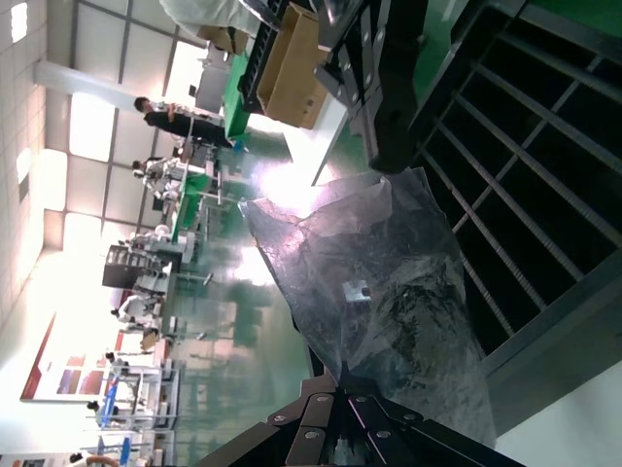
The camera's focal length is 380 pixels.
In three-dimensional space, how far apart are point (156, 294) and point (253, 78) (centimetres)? About 474.8 cm
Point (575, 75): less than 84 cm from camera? Yes
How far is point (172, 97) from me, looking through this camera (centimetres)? About 737.6 cm
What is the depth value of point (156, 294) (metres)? About 5.599 m
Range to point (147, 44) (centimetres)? About 682.4 cm
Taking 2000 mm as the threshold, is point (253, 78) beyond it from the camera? No
